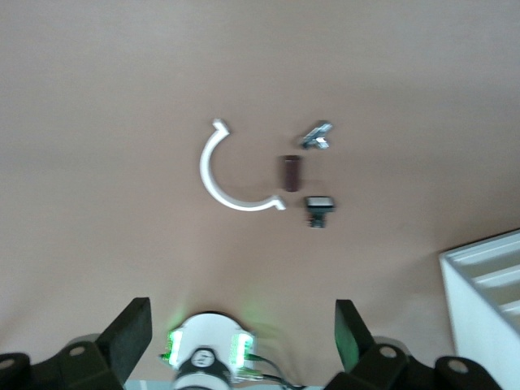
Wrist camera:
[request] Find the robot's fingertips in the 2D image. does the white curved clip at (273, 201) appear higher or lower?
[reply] Higher.
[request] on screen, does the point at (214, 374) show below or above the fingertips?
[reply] Below.
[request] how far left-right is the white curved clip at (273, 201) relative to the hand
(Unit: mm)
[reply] 30 mm to the right.
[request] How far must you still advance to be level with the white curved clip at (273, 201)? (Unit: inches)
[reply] 16.8 in.
